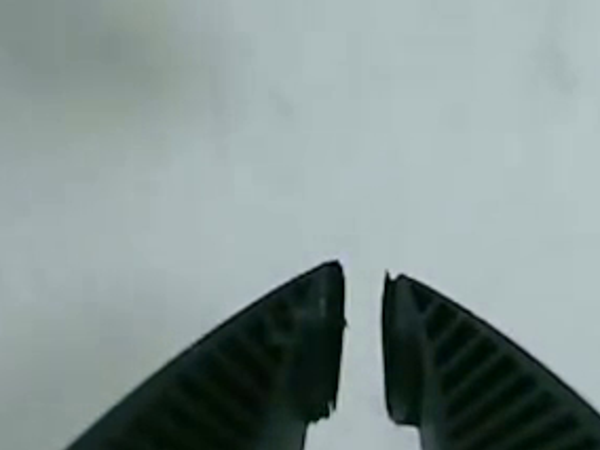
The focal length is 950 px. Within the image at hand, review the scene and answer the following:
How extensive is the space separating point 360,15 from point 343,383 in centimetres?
6.9

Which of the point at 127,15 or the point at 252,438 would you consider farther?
the point at 127,15

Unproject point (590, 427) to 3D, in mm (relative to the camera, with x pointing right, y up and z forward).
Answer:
(31, -22, 100)

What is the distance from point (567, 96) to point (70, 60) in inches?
3.36

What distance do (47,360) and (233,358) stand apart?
0.065 metres

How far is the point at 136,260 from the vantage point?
6.61 inches

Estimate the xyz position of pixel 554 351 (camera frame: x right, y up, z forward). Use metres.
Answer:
(0.050, -0.025, 0.183)

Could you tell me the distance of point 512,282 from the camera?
17.7 centimetres

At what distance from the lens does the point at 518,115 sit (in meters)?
0.168

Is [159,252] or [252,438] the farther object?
[159,252]

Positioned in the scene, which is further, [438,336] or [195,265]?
[195,265]

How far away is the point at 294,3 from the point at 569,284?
7.4cm

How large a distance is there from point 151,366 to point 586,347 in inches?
3.27

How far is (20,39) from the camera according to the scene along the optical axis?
156 mm

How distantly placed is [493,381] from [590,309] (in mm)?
80

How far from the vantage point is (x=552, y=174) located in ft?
0.566

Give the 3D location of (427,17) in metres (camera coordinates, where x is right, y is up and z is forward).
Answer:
(0.022, 0.036, 0.162)

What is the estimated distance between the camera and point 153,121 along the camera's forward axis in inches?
6.37

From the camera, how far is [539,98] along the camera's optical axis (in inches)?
6.62

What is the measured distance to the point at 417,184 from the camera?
0.557 feet

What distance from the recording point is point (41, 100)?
0.159 metres
